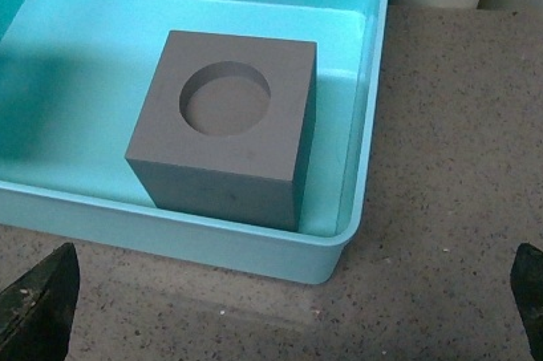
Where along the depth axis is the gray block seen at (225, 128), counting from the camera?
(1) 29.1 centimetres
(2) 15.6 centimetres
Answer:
1
